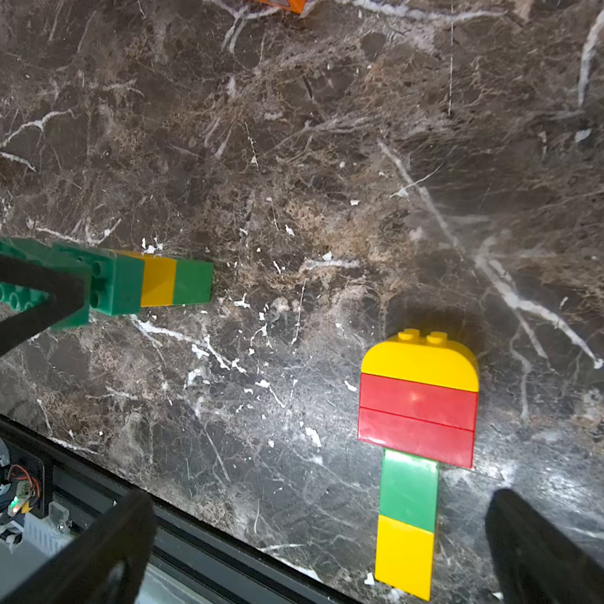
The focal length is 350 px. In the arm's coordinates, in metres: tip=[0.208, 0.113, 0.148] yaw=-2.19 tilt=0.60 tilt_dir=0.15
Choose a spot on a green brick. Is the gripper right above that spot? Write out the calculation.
Green brick: pixel (410, 475)
Going straight down, the gripper lands at: (408, 400)
Offset right in the image ≈ 0.001 m
Offset up in the image ≈ -0.040 m
Image right, in the arm's axes = (cos(yaw), sin(yaw)) = (cos(-2.19), sin(-2.19)) = (-0.580, -0.814)
Image up, in the arm's axes = (-sin(yaw), cos(yaw)) = (0.814, -0.580)
Move = offset right · image right + offset up · image up = 0.001 · (-0.580, -0.814) + (-0.040) · (0.814, -0.580) = (-0.033, 0.022) m
Goal = tip + move = (0.208, 0.113) + (-0.033, 0.022) = (0.175, 0.135) m
Distance to move = √((-0.033)² + 0.022²) = 0.040 m
Lined up (within 0.02 m)? 0.040 ≥ 0.02, so no
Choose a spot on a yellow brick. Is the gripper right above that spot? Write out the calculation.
Yellow brick: pixel (403, 568)
Going straight down, the gripper lands at: (408, 400)
Offset right in the image ≈ -0.002 m
Offset up in the image ≈ -0.092 m
Image right, in the arm's axes = (cos(yaw), sin(yaw)) = (cos(-2.19), sin(-2.19)) = (-0.580, -0.814)
Image up, in the arm's axes = (-sin(yaw), cos(yaw)) = (0.814, -0.580)
Move = offset right · image right + offset up · image up = -0.002 · (-0.580, -0.814) + (-0.092) · (0.814, -0.580) = (-0.074, 0.055) m
Goal = tip + move = (0.208, 0.113) + (-0.074, 0.055) = (0.134, 0.168) m
Distance to move = √((-0.074)² + 0.055²) = 0.092 m
Lined up (within 0.02 m)? 0.092 ≥ 0.02, so no
